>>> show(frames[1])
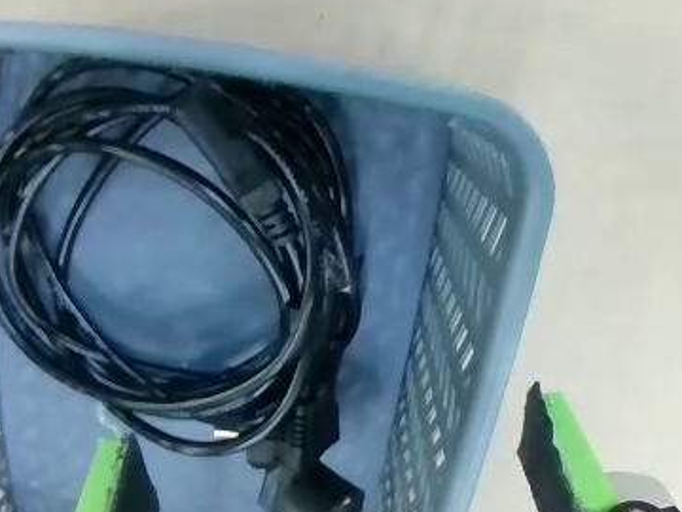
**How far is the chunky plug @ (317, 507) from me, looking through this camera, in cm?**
25.3 centimetres.

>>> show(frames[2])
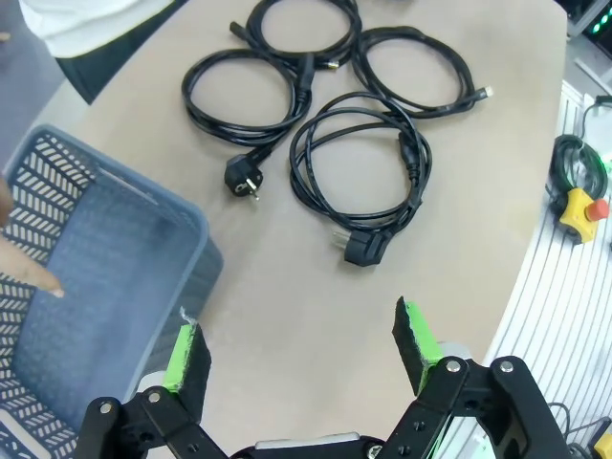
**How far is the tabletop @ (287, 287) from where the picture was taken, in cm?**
35.5 centimetres.

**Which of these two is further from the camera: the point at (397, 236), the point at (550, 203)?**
The point at (550, 203).

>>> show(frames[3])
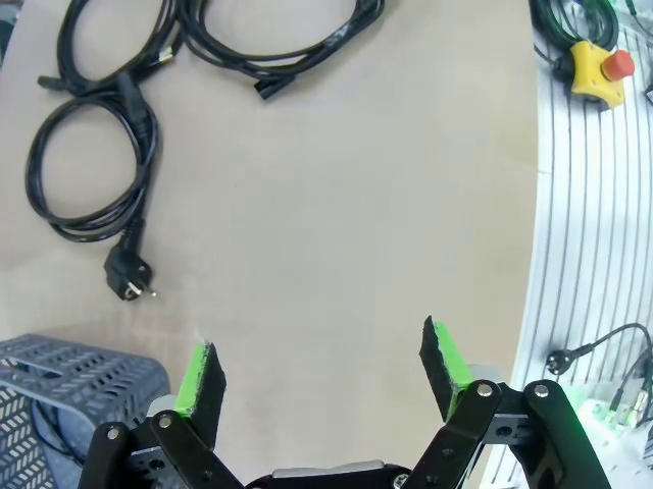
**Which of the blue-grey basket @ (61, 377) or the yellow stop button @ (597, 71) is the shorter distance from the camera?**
The blue-grey basket.

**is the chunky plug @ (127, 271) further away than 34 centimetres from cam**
Nope.

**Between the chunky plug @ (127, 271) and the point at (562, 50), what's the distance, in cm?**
59.6 centimetres.

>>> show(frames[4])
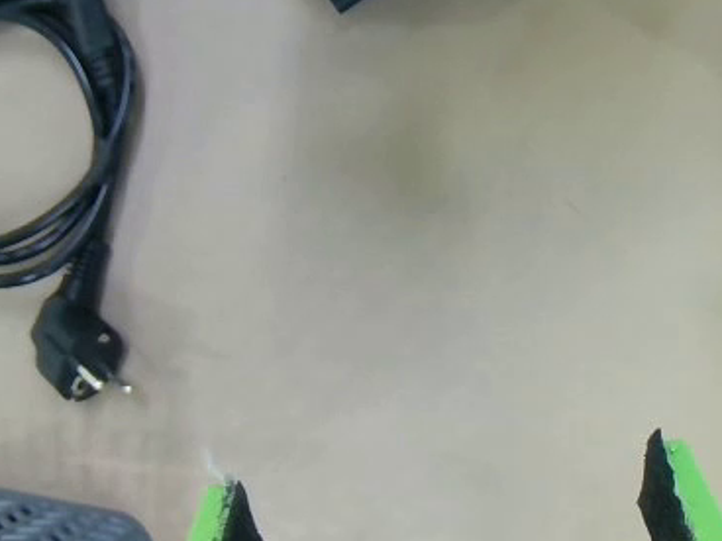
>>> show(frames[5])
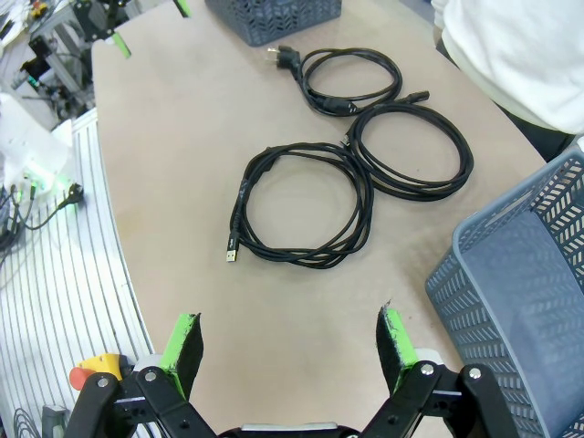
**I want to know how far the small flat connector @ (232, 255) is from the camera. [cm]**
35.5 centimetres.

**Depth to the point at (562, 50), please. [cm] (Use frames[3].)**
39.8 centimetres.

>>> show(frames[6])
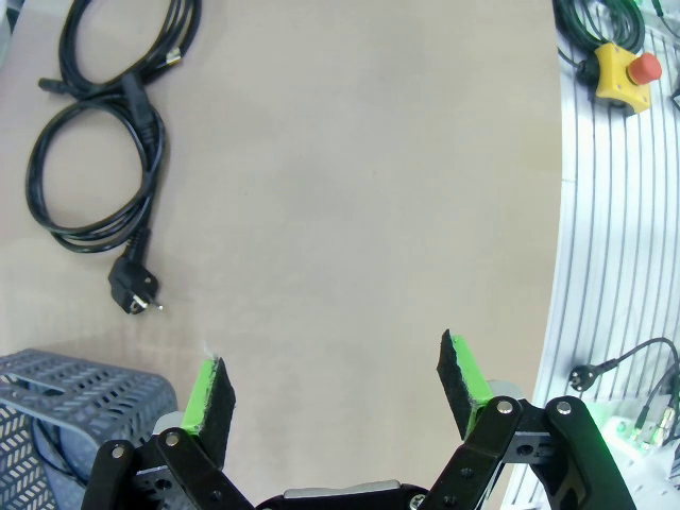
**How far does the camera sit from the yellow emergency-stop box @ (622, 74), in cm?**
35.3 centimetres.

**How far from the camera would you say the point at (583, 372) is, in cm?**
40.6 centimetres.

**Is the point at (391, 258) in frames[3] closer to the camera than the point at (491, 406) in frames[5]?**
Nope.

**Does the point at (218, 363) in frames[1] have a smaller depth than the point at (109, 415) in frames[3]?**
Nope.

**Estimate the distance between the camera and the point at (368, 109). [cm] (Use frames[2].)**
37.9 centimetres.

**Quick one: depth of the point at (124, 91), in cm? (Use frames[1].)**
25.6 centimetres.

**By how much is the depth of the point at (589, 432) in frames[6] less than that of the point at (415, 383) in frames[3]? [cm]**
22.0 centimetres.

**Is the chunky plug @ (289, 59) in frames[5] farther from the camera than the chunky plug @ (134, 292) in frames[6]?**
Yep.

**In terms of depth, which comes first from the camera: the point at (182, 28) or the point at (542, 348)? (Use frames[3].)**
The point at (182, 28).

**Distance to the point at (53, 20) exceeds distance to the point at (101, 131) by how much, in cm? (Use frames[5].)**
57.6 centimetres.

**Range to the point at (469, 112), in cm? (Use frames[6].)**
27.8 centimetres.

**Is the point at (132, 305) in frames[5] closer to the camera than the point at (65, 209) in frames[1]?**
Nope.

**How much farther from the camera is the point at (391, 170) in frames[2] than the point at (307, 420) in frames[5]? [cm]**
8.3 centimetres.

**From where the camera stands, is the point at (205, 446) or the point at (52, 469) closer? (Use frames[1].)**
The point at (205, 446).

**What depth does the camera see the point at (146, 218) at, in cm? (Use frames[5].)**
41.9 centimetres.

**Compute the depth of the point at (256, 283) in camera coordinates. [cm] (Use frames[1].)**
29.6 centimetres.

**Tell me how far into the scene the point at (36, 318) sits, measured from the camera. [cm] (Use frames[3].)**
30.1 centimetres.

